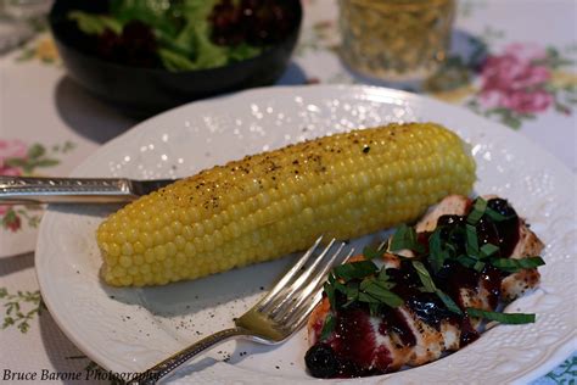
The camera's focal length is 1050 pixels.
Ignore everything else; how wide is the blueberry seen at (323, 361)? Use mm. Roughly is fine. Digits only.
13
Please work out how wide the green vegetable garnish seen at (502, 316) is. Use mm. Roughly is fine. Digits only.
4
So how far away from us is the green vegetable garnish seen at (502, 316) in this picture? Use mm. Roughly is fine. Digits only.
453
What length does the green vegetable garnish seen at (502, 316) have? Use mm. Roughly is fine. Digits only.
29
